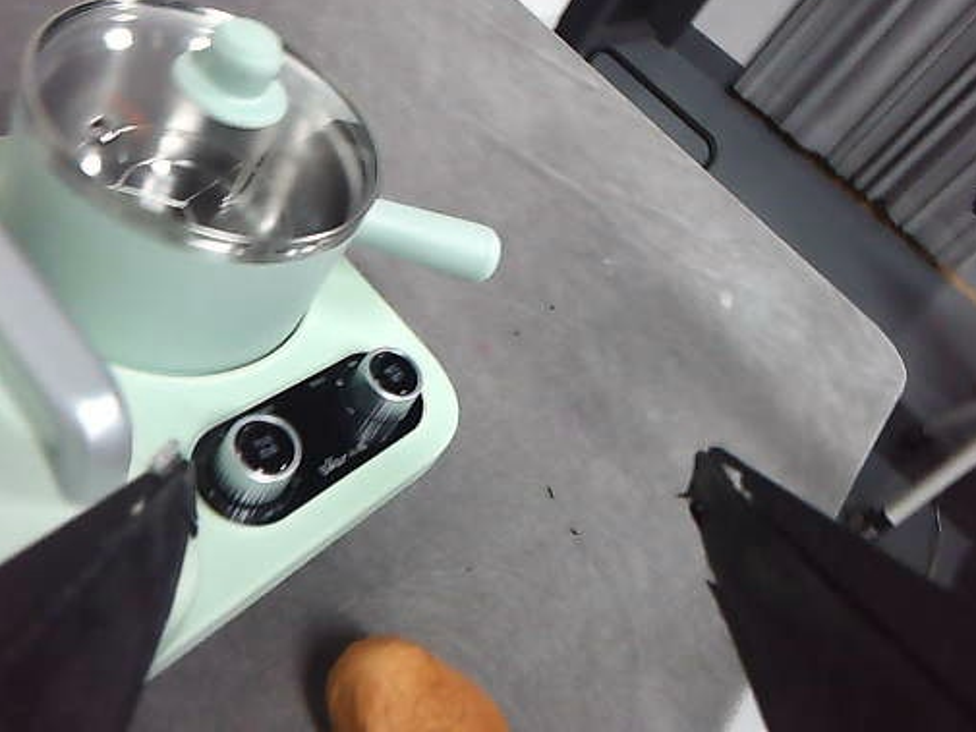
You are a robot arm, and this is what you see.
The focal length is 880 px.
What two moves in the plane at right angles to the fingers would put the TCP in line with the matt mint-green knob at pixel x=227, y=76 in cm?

9.2 centimetres left, 1.9 centimetres up

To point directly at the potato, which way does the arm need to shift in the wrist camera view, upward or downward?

Down

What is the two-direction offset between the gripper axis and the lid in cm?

11.6 centimetres left, 0.4 centimetres up

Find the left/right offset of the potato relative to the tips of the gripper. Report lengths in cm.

2.5 centimetres left

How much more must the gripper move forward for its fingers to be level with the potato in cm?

18.0 centimetres

